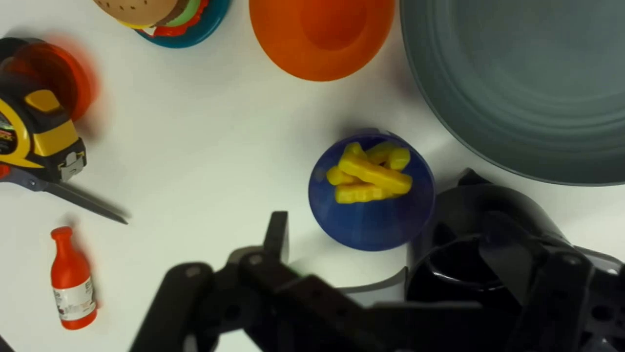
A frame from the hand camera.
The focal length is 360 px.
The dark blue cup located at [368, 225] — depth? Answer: 25.5 cm
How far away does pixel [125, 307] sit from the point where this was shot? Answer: 39.5 cm
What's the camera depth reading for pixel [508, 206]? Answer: 24.9 cm
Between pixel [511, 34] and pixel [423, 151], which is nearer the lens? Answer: pixel [511, 34]
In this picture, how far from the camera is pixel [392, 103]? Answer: 27.7 cm
